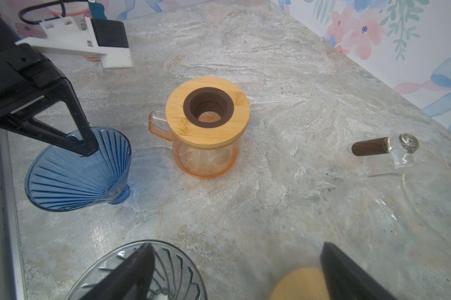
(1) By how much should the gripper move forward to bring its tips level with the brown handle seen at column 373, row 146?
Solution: About 15.6 centimeters.
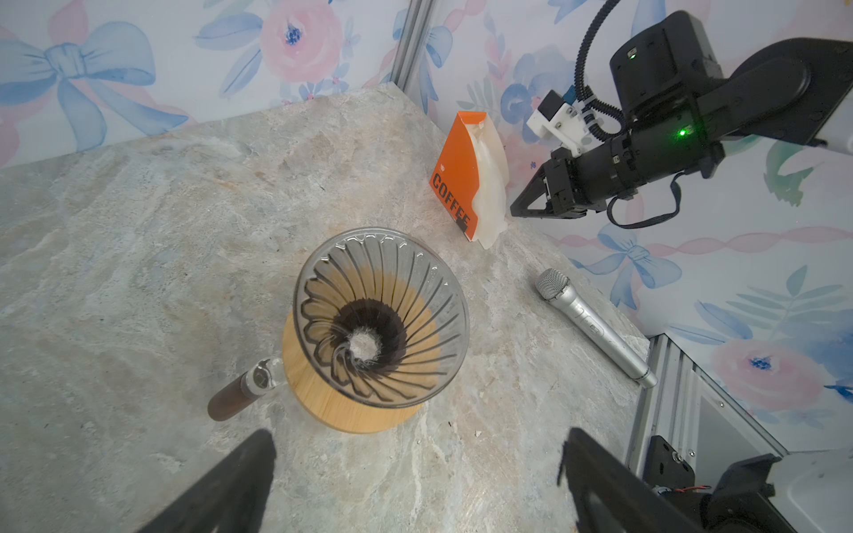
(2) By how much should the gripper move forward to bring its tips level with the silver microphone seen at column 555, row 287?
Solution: About 34.2 centimeters.
